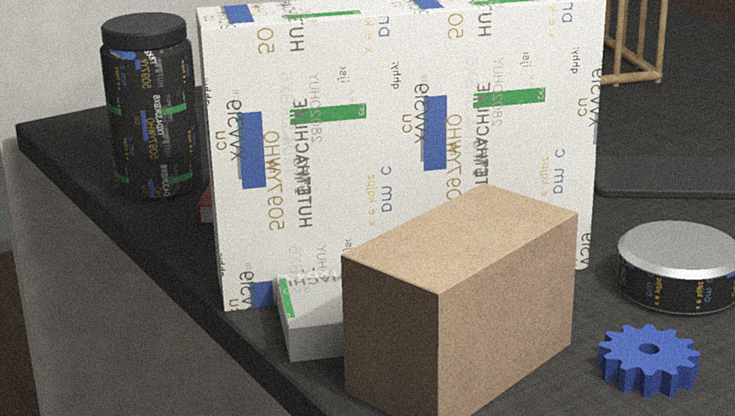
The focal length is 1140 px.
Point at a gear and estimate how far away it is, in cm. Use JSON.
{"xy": [648, 360], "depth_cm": 68.8}
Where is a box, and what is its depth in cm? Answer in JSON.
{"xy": [387, 120], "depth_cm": 75.2}
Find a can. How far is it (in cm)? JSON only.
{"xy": [677, 268], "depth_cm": 75.5}
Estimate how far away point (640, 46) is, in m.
1.244
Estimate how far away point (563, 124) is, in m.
0.780
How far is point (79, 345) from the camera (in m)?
1.305
